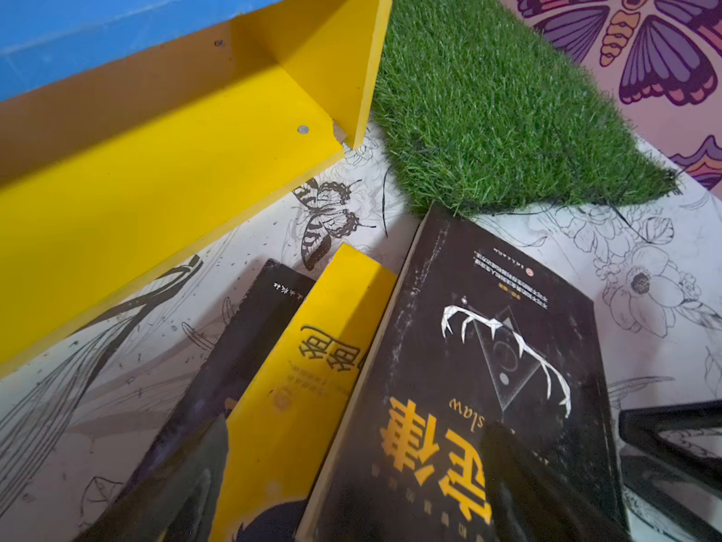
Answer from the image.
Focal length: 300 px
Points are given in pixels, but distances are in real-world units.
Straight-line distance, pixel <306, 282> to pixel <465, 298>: 10 cm.
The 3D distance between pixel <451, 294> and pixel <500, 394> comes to 6 cm.
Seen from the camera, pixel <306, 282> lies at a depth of 20 cm.
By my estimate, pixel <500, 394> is 17 cm from the camera.
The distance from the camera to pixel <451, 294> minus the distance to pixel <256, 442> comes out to 6 cm.
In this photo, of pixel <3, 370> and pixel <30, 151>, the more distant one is pixel <30, 151>.
